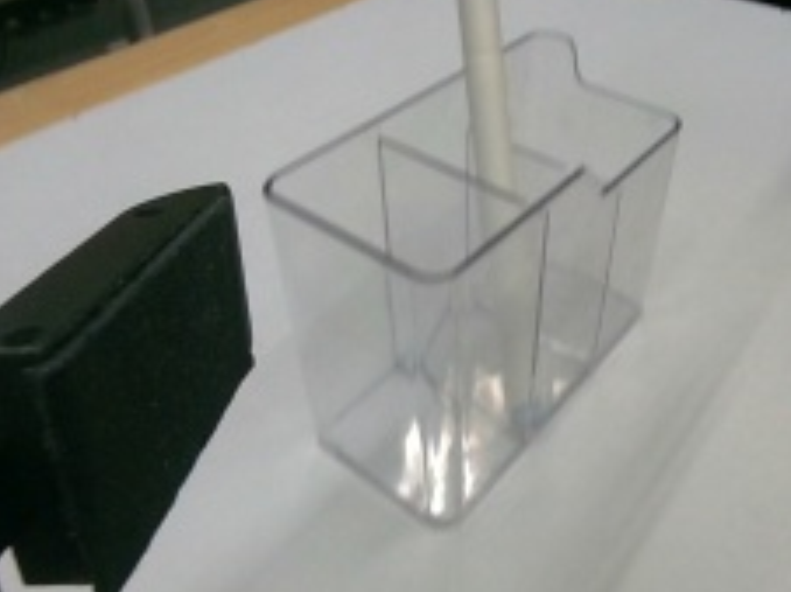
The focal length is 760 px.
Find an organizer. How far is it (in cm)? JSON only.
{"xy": [467, 278], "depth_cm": 17.2}
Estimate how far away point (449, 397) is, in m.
0.193
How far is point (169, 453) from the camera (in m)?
0.081
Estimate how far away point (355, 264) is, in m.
0.180
